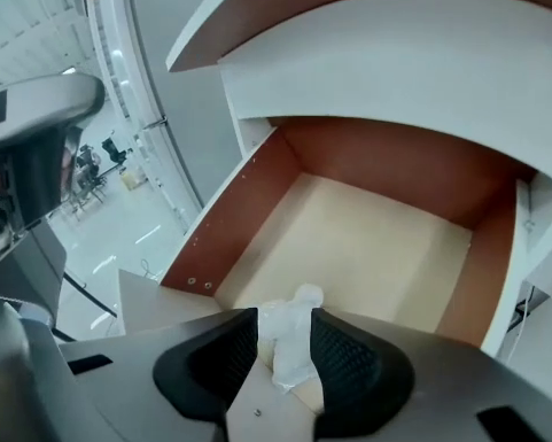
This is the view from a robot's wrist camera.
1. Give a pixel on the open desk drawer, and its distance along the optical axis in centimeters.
x=380, y=241, 20 cm
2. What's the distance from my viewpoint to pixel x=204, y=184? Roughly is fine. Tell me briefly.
The camera sees pixel x=204, y=184 at a depth of 57 cm.
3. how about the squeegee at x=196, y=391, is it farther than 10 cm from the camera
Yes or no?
I can't spot any squeegee.
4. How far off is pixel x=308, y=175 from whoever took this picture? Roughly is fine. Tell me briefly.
From the viewpoint of this photo, pixel x=308, y=175 is 29 cm away.
